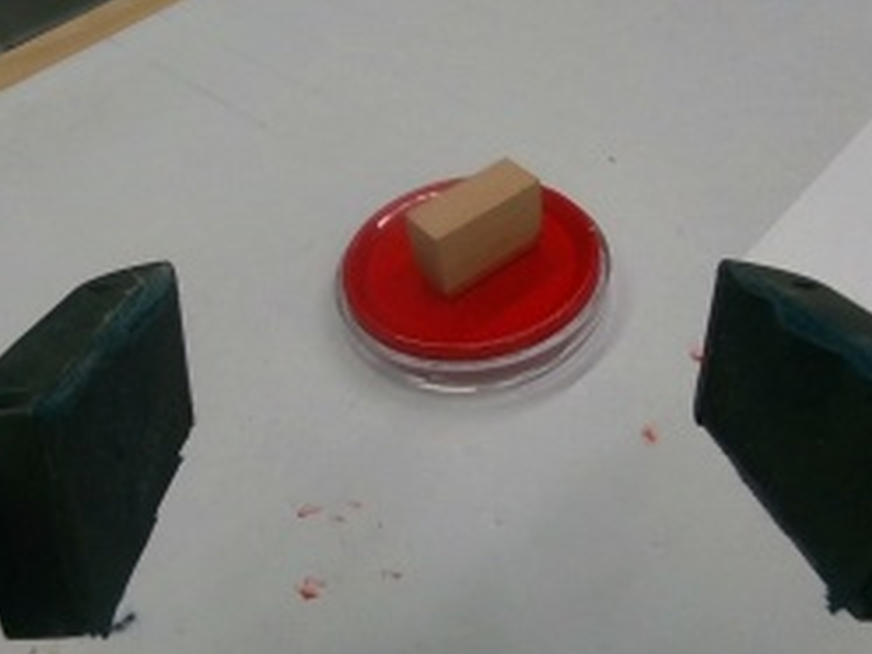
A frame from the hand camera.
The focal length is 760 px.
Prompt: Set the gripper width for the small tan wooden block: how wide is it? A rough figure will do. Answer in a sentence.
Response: The small tan wooden block is roughly 1 in across.

